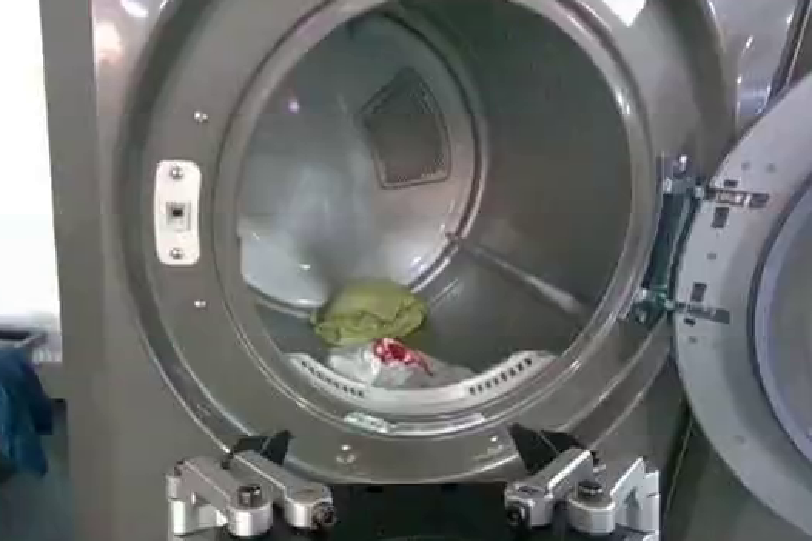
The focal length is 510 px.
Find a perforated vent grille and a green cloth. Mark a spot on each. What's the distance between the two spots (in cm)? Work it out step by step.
Perforated vent grille: at (404, 125), depth ~ 13.4 cm
Green cloth: at (373, 310), depth ~ 12.5 cm
Gap in the image plane ~ 4.9 cm
Depth gap = 13.4 - 12.5 = 0.9 cm
Total distance = sqrt(gap in the image plane**2 + depth gap**2) = sqrt(4.9**2 + 0.9**2) = 5.0 cm
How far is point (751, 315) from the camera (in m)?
0.061
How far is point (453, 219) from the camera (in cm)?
13.7
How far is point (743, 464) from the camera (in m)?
0.065
